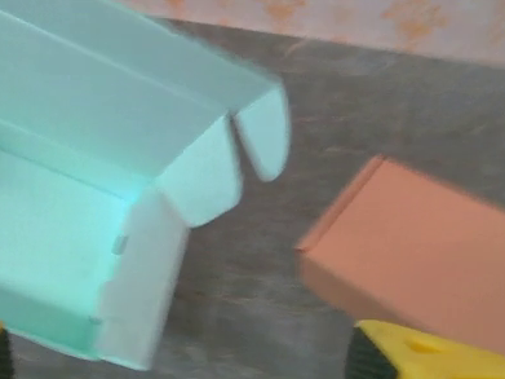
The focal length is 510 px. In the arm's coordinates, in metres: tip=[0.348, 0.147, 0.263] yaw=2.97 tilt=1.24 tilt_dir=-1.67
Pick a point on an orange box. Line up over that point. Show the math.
Orange box: at (410, 251)
Spot straight below the gripper: below the picture
Offset right in the picture: about 0.107 m
Offset up in the picture: about 0.140 m
Picture right, in the arm's axes = (cos(yaw), sin(yaw)) = (cos(2.97), sin(2.97)) = (-0.985, 0.171)
Picture up, in the arm's axes = (-sin(yaw), cos(yaw)) = (-0.171, -0.985)
Move = offset right * picture right + offset up * picture up = 0.107 * (-0.985, 0.171) + 0.140 * (-0.171, -0.985) = (-0.129, -0.120) m
New position = tip + move = (0.348, 0.147) + (-0.129, -0.120) = (0.219, 0.027) m
Distance to move = sqrt((-0.129)^2 + (-0.120)^2) = 0.176 m
Already lined up (within 0.02 m)? 0.176 >= 0.02, so no
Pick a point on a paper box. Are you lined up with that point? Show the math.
Paper box: at (67, 122)
Spot straight below the gripper: below the picture
Offset right in the picture: about -0.075 m
Offset up in the picture: about 0.159 m
Picture right, in the arm's axes = (cos(yaw), sin(yaw)) = (cos(2.97), sin(2.97)) = (-0.985, 0.171)
Picture up, in the arm's axes = (-sin(yaw), cos(yaw)) = (-0.171, -0.985)
Move = offset right * picture right + offset up * picture up = -0.075 * (-0.985, 0.171) + 0.159 * (-0.171, -0.985) = (0.047, -0.169) m
New position = tip + move = (0.348, 0.147) + (0.047, -0.169) = (0.395, -0.022) m
Distance to move = sqrt(0.047^2 + (-0.169)^2) = 0.175 m
Lined up (within 0.02 m)? 0.175 >= 0.02, so no
